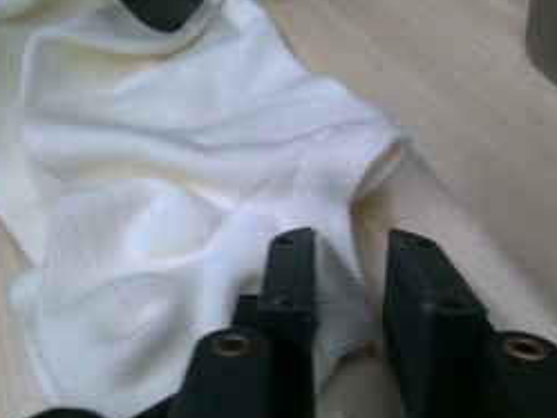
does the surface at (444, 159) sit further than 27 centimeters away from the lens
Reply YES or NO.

NO

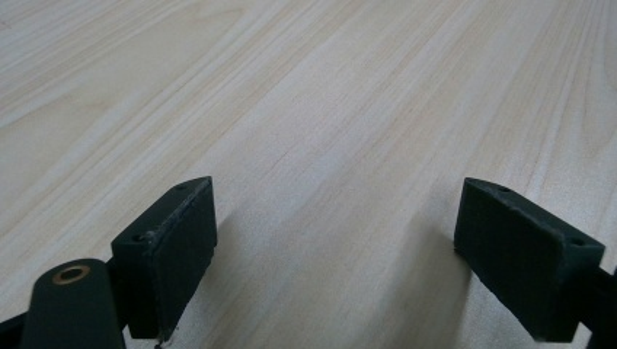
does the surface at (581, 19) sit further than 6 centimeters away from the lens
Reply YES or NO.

YES

